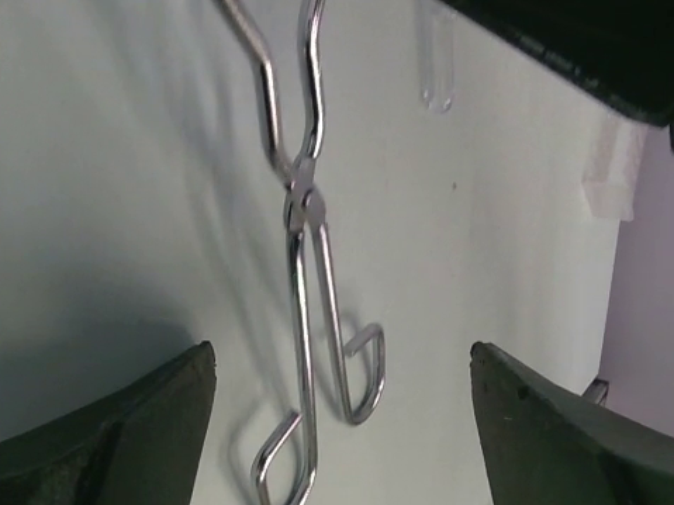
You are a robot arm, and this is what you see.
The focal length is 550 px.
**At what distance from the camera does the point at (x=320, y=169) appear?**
About 18.5 cm from the camera.

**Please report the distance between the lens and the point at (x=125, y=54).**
The depth is 12.4 cm.

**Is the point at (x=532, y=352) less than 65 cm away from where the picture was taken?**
Yes

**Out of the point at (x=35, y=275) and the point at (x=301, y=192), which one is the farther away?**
The point at (x=301, y=192) is further.

